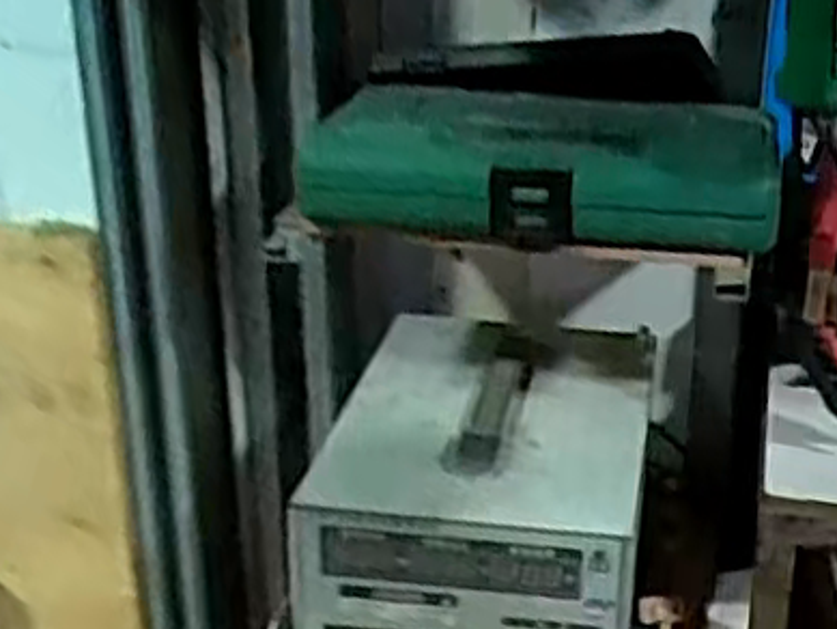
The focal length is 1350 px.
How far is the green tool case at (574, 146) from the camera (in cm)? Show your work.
Opposite edges: (301, 155), (782, 185)
Actual size ~ 30.5 cm
Apparent size = sqrt((782 - 301)**2 + (185 - 155)**2) = 482 px
Depth = focal length * actual size / apparent size = 1350 * 30.5 / 482 = 85.4 cm
